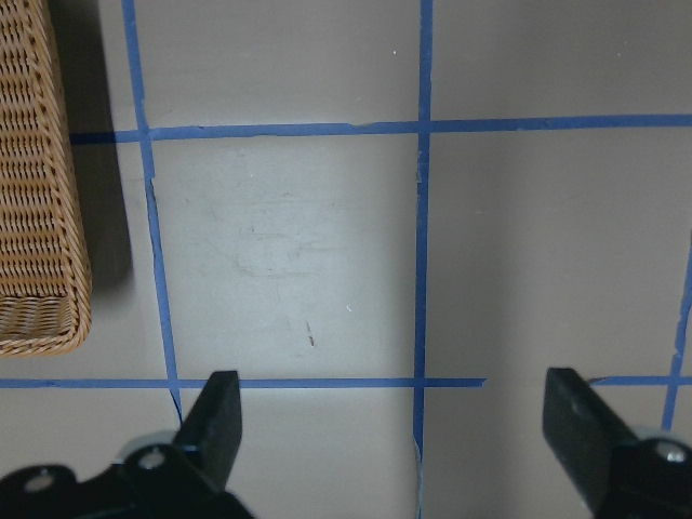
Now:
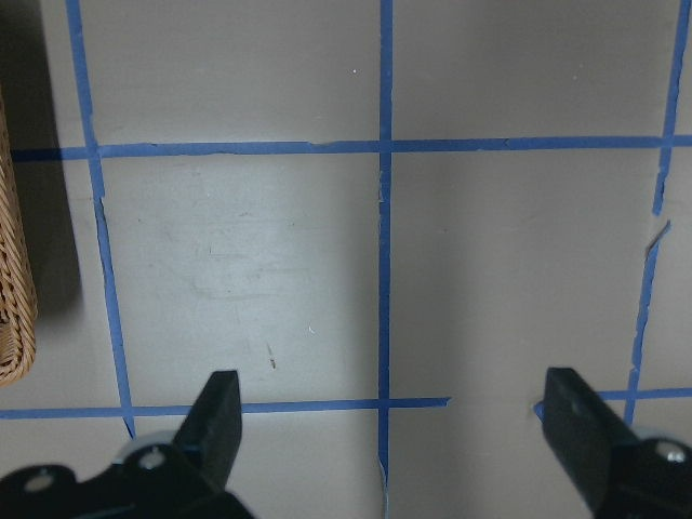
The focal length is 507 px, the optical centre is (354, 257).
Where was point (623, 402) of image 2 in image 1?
[664, 388]
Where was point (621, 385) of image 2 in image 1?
[663, 370]
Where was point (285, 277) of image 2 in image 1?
[325, 256]
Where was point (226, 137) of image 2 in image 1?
[269, 120]
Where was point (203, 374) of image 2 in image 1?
[244, 349]
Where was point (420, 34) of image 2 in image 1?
[459, 14]
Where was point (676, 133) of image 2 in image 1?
out of view
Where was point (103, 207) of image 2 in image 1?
[153, 187]
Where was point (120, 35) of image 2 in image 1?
[170, 22]
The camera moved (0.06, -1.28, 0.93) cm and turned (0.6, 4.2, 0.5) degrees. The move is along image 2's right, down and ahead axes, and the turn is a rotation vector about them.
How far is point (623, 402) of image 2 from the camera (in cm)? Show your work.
In image 1: (664, 388)
Lens distortion: small
With the camera's turn undone = (664, 388) rotated by (-0.6, -4.2, -0.5) degrees = (617, 386)
Disparity in y = 386 - 402 = -16 px
Pixels from centre = 386 - 257 = 129 px
Depth = (focal length * move down - pixels from centre * move ahead) / disparity = (507 * (-1.28) - 129 * 0.93) / (-16) = (-648.96 - 119.97) / (-16) = -768.93 / (-16) = 48.1 cm
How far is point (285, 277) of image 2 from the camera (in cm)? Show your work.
In image 1: (325, 256)
Lens distortion: small
With the camera's turn undone = (325, 256) rotated by (-0.6, -4.2, -0.5) degrees = (288, 262)
Disparity in y = 262 - 277 = -15 px
Pixels from centre = 262 - 257 = 5 px
Depth = (focal length * move down - pixels from centre * move ahead) / disparity = (507 * (-1.28) - 5 * 0.93) / (-15) = (-648.96 - 4.65) / (-15) = -653.61 / (-15) = 43.6 cm
